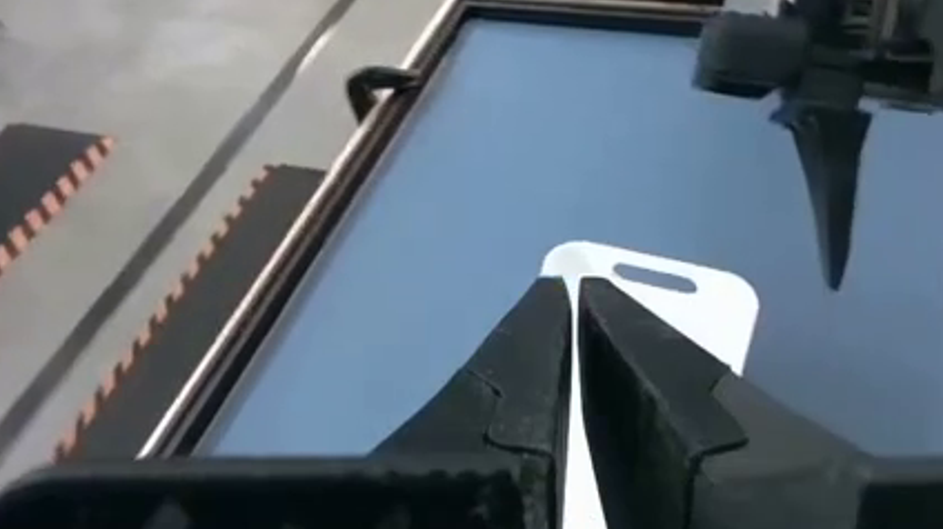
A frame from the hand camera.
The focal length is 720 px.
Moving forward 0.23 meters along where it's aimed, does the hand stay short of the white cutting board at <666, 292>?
yes
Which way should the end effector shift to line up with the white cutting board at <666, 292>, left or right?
right
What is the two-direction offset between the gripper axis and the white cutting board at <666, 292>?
right by 0.095 meters, down by 0.179 meters
